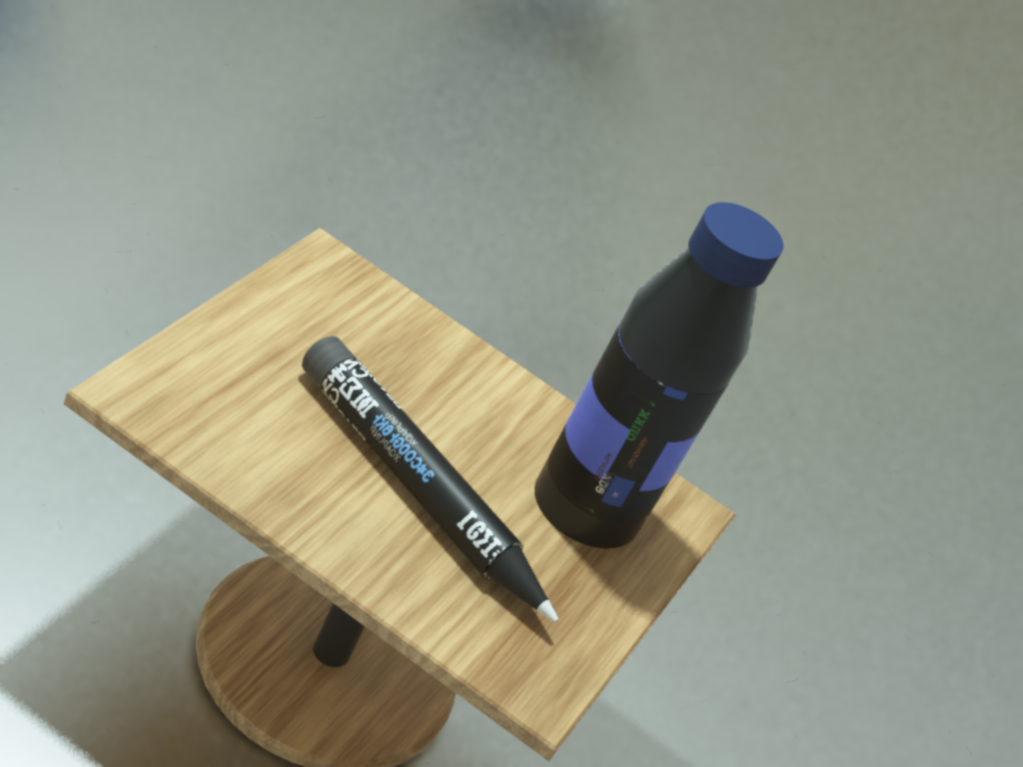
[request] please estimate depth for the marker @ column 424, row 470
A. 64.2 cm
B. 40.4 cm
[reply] A
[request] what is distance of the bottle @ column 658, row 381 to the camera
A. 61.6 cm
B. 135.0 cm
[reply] A
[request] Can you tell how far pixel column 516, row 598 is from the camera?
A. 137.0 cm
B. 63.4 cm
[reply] B
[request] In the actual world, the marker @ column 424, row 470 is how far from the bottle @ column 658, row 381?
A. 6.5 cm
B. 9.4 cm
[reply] B
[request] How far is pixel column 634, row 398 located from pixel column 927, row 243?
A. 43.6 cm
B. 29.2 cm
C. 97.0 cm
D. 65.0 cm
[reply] D
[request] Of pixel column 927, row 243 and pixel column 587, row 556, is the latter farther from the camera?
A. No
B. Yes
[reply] A
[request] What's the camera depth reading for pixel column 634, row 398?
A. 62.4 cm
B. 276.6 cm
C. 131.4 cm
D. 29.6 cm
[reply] A
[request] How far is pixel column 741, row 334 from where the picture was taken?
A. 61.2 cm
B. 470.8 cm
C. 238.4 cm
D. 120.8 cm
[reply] A
